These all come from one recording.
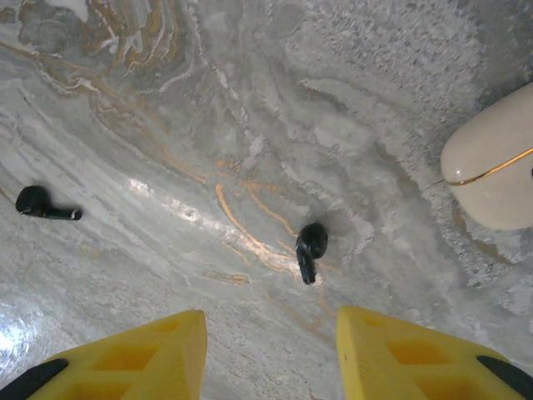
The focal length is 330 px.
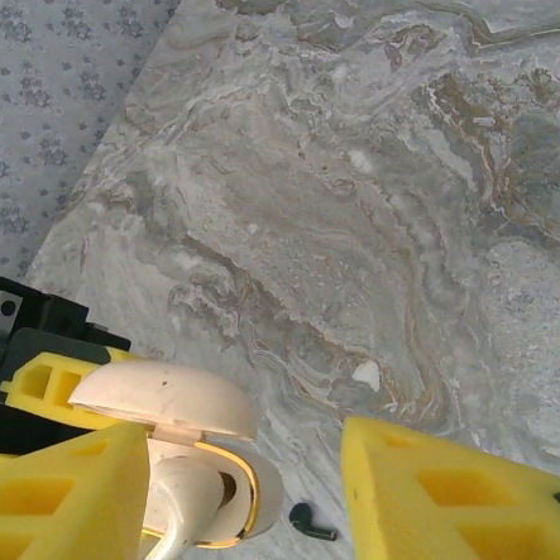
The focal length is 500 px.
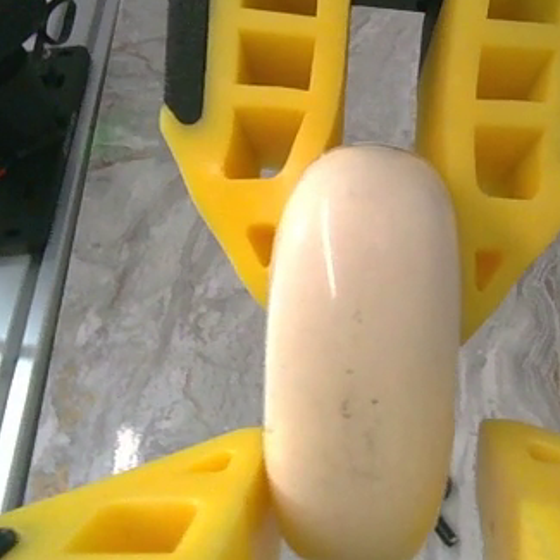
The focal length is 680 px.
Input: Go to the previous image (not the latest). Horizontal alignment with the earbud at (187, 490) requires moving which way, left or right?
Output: Should be left.
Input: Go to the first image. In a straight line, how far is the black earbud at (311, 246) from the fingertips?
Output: 2.1 inches in a straight line.
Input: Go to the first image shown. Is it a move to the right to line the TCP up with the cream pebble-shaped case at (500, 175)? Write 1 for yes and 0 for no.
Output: 1
